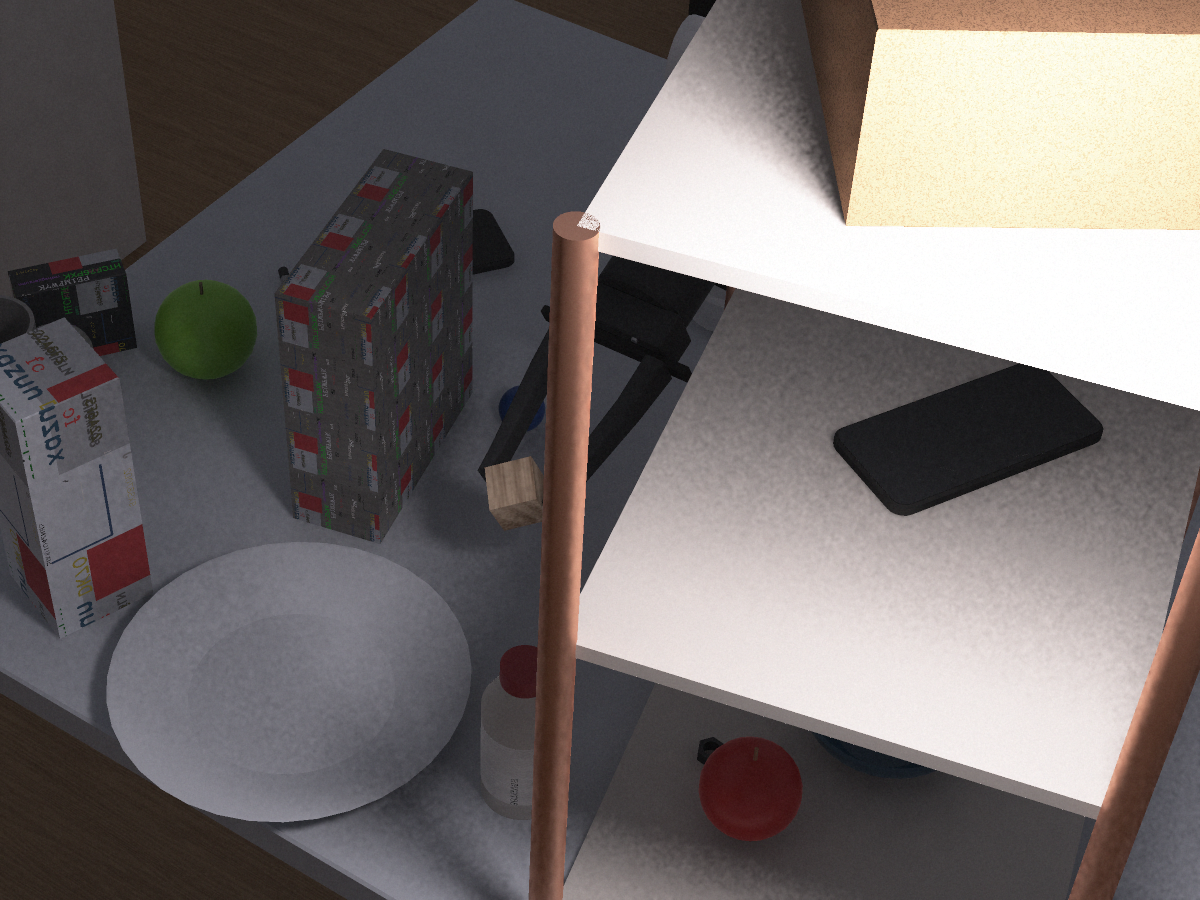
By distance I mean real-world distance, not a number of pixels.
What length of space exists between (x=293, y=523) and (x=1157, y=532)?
61.8 cm

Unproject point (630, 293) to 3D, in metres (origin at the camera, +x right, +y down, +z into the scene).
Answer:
(0.020, -0.101, 1.338)

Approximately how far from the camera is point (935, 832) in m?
1.274

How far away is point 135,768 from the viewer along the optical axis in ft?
4.337

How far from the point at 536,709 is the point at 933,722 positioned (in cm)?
20.4

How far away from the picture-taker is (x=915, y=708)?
101.1 cm

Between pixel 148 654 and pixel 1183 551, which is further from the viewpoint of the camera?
pixel 1183 551

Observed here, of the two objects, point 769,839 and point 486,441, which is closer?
point 769,839

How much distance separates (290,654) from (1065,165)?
2.285 ft

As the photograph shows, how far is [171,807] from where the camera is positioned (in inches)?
94.09

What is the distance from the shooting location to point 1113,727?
1.008 m

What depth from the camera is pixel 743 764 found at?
123.4 cm

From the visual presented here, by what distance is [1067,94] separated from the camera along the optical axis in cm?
81.8

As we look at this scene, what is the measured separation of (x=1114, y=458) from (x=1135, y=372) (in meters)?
0.352

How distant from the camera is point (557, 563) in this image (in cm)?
98.0

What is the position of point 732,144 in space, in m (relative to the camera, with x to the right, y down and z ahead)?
(0.057, -0.132, 0.899)

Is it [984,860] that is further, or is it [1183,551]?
[1183,551]
